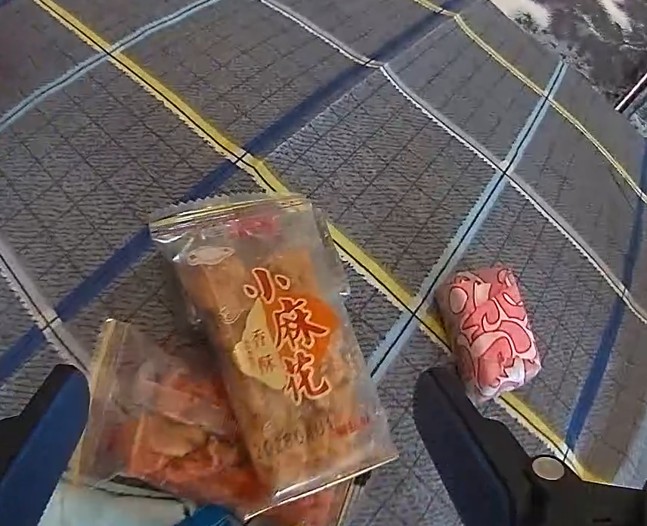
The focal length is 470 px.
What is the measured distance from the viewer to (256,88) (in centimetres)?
23.0

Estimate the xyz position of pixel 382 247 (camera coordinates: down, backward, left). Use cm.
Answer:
(-0.7, -20.8, -2.6)

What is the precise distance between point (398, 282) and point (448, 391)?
0.106 m

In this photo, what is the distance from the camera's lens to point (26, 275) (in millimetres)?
159

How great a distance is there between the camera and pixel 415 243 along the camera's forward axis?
21.4 centimetres

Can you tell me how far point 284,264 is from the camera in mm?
144

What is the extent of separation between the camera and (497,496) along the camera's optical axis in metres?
0.072

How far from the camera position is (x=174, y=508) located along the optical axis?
0.129 metres

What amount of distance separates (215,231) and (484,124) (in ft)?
0.643

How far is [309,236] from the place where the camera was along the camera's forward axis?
15.7cm

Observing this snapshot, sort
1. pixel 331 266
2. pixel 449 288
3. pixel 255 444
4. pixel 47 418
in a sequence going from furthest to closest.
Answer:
1. pixel 449 288
2. pixel 331 266
3. pixel 255 444
4. pixel 47 418

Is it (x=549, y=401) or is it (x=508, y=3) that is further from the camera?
(x=508, y=3)

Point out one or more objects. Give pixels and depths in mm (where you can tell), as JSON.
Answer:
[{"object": "pink roll", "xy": [490, 333], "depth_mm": 176}, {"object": "bench", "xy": [173, 49], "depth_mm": 230}, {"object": "clear twist-snack packet", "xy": [286, 337]}]

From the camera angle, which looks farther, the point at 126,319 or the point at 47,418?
the point at 126,319

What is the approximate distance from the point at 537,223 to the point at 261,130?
15.9cm

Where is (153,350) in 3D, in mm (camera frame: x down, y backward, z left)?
(29, -145, 56)

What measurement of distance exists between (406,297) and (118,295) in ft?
0.394

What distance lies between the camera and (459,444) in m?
0.089
